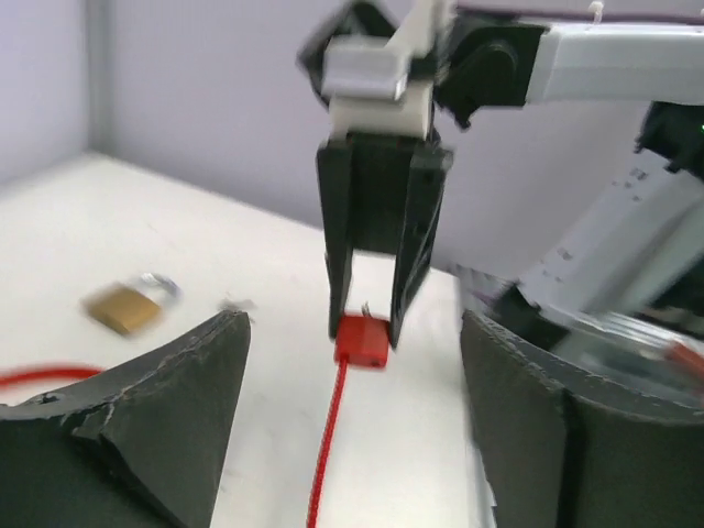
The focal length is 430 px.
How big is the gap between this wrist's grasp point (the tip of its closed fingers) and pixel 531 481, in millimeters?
77

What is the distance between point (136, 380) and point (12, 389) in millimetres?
412

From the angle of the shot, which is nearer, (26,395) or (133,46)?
(26,395)

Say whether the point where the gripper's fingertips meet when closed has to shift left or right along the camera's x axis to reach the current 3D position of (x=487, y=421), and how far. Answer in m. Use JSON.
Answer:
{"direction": "right", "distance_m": 0.037}

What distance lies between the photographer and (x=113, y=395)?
75mm

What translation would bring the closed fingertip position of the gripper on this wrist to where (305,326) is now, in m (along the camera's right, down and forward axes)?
(-0.063, 0.058, 0.421)

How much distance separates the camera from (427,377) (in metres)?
0.557

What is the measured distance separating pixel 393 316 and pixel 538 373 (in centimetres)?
18.7

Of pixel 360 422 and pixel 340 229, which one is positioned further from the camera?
pixel 360 422

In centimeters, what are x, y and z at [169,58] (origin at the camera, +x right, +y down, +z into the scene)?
(-31.1, -35.7, 72.8)

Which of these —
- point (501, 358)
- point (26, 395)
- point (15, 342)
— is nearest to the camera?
point (501, 358)

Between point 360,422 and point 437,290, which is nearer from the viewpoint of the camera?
point 360,422

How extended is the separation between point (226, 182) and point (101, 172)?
210mm

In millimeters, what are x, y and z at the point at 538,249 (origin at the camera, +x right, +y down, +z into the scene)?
(349, -36, 808)

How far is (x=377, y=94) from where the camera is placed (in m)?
0.219

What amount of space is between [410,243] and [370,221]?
4.5 cm

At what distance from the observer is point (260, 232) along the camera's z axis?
28.72 inches

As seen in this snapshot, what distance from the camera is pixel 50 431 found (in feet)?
0.177

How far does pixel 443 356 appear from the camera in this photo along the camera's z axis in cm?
60.1

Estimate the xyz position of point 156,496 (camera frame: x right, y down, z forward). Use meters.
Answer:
(-0.038, 0.044, 0.082)

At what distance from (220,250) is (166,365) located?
23.15 inches

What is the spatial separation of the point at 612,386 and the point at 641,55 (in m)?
0.345

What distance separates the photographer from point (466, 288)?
30.35 inches

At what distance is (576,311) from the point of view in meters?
0.472

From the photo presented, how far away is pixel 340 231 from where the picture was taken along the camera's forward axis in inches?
10.85

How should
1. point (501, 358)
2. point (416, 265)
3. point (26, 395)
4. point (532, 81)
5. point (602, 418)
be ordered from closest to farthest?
point (602, 418) → point (501, 358) → point (416, 265) → point (532, 81) → point (26, 395)

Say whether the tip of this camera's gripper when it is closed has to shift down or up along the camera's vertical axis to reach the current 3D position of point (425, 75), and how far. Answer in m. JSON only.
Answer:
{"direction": "up", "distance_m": 0.115}
